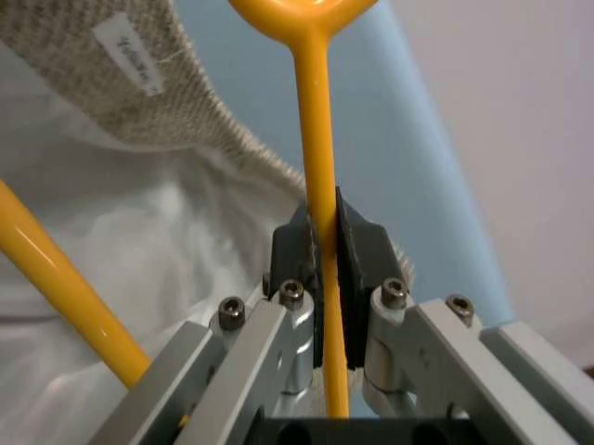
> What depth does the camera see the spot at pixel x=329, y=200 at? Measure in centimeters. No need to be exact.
Maybe 12cm.
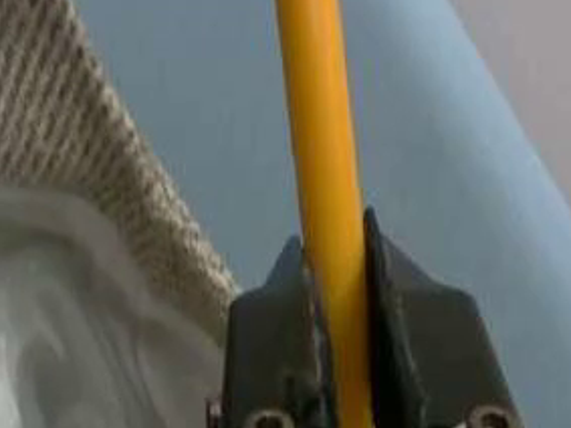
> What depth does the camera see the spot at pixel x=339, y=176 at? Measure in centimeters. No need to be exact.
Maybe 12cm.
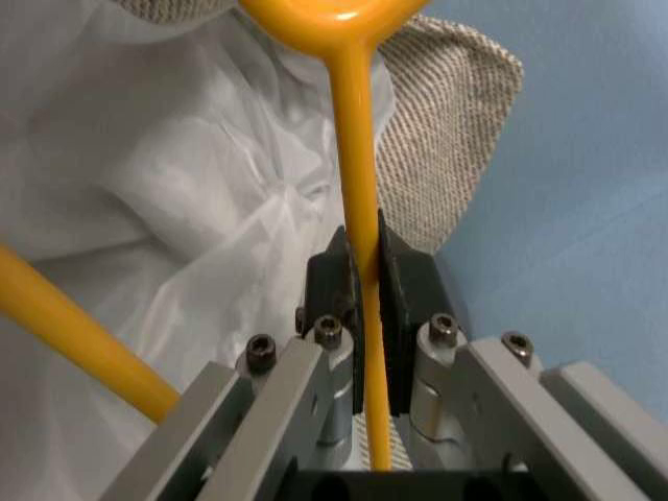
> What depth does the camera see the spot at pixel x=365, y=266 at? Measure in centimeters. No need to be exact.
Maybe 12cm.
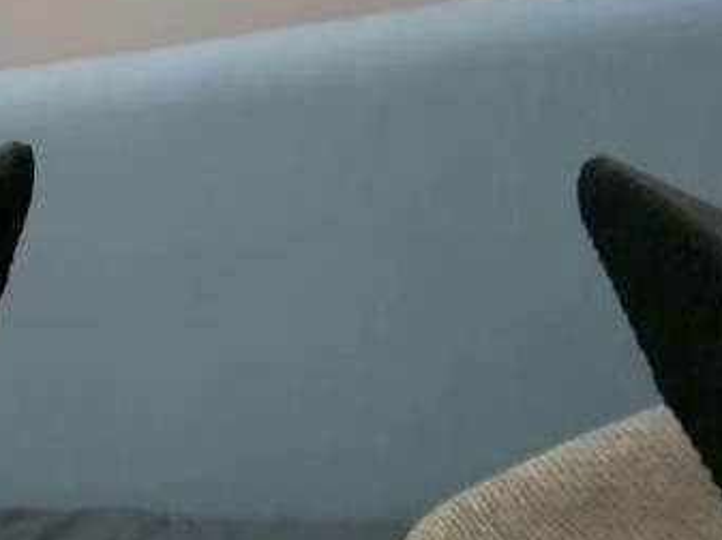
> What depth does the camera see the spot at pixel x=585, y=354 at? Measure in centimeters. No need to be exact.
Maybe 72cm.
